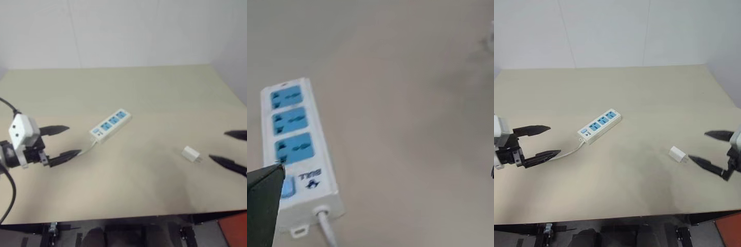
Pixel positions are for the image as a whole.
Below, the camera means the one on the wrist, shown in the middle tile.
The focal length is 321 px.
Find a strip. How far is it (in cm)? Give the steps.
Pixel: (295, 143)
Endpoints: (264, 163), (327, 146)
Size in the image = sqrt((327 - 264)^2 + (163 - 146)^2) = 65 px
Real size ≈ 5.7 cm
Depth = focal length * real size / size in the image = 321 * 5.7 / 65 = 28.1 cm
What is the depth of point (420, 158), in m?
0.301
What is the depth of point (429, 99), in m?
0.356
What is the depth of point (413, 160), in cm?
30.1
